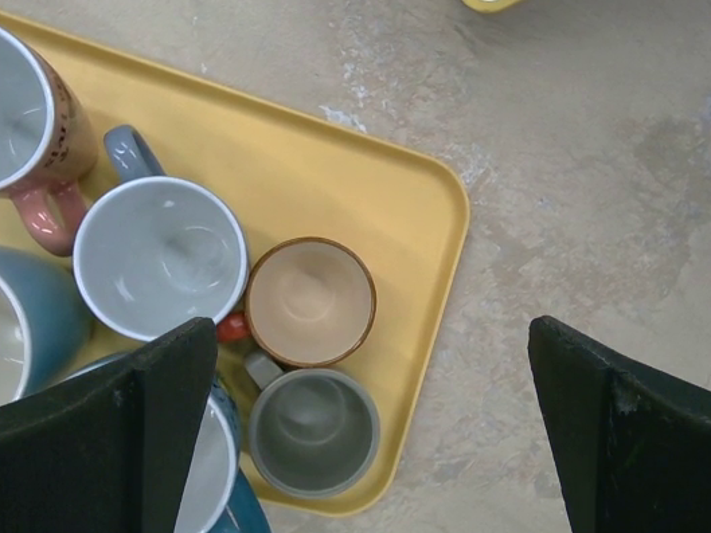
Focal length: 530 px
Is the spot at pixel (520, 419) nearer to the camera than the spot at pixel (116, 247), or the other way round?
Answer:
The spot at pixel (116, 247).
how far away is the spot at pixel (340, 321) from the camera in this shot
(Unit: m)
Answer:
0.297m.
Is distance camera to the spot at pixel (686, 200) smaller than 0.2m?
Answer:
No.
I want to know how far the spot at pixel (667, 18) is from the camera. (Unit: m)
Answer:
0.342m.
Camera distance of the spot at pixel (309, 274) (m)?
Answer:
0.307m.
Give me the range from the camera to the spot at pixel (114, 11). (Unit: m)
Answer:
0.298m.
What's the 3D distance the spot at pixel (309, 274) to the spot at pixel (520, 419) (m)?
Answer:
0.167m.
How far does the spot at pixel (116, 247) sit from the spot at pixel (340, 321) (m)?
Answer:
0.122m.
